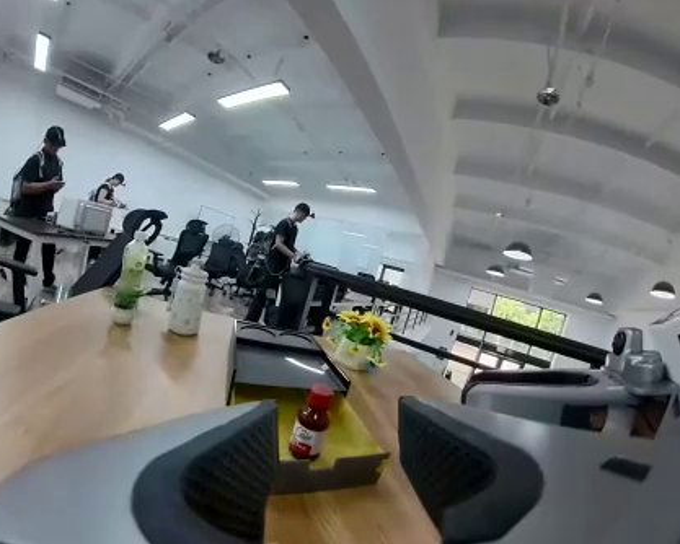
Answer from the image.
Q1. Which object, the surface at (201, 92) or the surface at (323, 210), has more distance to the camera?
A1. The surface at (323, 210)

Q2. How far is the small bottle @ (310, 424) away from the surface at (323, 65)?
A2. 3.72 metres

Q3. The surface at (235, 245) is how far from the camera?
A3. 4.21 metres

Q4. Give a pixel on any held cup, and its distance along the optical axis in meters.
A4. I can't tell, because I don't see any held cup.

